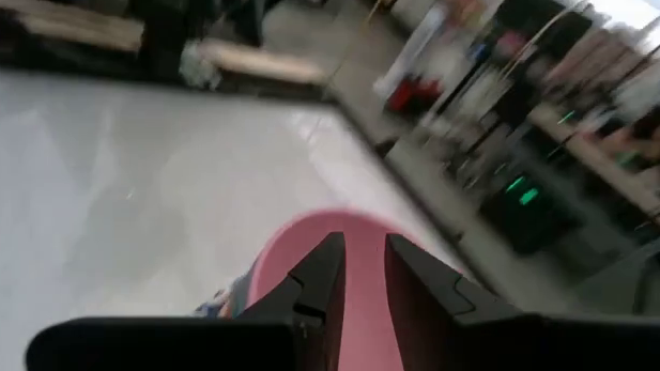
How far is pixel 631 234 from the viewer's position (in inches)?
88.29

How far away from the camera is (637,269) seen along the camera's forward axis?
223.0cm

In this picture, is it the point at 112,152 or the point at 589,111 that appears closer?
the point at 112,152

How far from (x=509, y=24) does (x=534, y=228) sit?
1690mm

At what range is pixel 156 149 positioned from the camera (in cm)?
44.3

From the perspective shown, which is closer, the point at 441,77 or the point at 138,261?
the point at 138,261

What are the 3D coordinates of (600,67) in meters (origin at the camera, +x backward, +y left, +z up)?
(-2.741, -2.173, 0.946)

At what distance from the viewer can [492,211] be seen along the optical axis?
257.2 cm

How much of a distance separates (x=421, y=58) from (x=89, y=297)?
354.4cm

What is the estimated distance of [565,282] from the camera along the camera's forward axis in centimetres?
247.3

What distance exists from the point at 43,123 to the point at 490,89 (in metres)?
3.267

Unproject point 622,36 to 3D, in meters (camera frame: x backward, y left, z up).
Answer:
(-2.748, -2.347, 1.196)

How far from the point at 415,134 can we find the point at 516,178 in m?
0.921

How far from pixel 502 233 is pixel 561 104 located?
3.956ft

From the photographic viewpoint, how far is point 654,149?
245.3 centimetres

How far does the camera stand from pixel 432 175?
267.4cm

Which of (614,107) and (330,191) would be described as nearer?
(330,191)

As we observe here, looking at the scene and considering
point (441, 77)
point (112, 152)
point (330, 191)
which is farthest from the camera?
point (441, 77)

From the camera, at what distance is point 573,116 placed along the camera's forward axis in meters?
2.700

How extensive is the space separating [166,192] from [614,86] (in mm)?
3461

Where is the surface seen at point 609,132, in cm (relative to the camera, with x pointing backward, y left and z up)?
(-270.2, -221.3, 42.5)

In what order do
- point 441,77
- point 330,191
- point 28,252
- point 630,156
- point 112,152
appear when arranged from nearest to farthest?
point 28,252 < point 112,152 < point 330,191 < point 630,156 < point 441,77

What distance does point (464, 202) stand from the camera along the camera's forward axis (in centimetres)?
261.5
